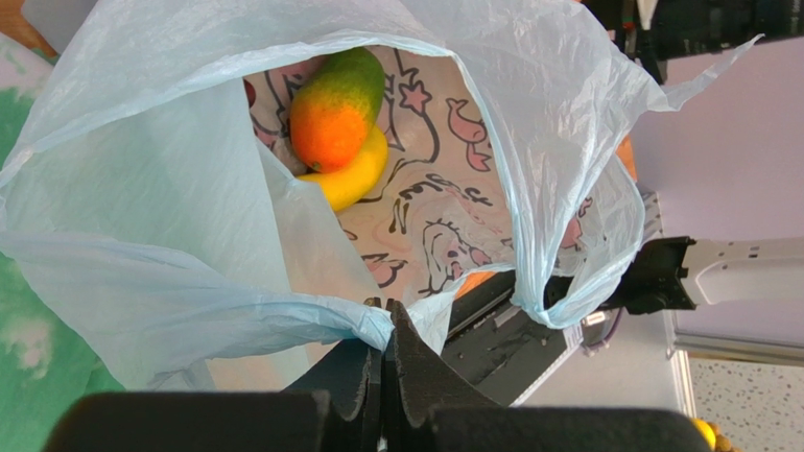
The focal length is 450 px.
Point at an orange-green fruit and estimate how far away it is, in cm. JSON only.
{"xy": [335, 106], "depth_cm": 33.1}
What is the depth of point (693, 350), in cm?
84.9
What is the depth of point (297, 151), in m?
0.344
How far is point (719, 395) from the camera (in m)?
2.090
